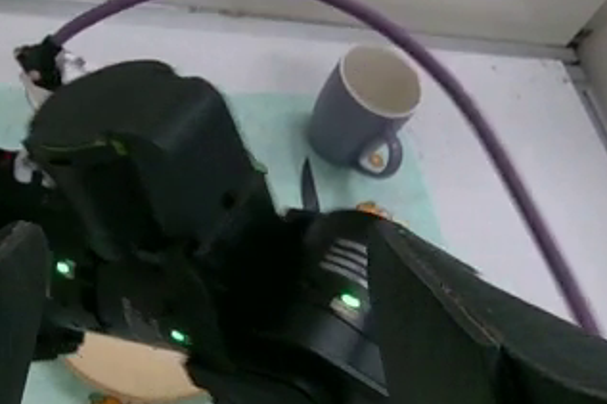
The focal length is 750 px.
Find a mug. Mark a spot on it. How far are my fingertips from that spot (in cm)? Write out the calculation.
Where the fingertips would meet: at (201, 236), depth ≈ 14.9 cm
Mug: at (368, 100), depth ≈ 69.8 cm
Ahead = object depth − fingertip depth = 69.8 − 14.9 = 54.9 cm
Right of the fingertips ≈ 13.3 cm
Down from the fingertips ≈ -6.6 cm
Total distance = √(ahead² + right² + down²) = √(54.9² + 13.3² + (-6.6)²) = 56.9 cm
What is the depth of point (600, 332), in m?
0.71
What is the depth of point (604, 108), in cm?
92.4
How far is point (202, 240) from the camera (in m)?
0.25
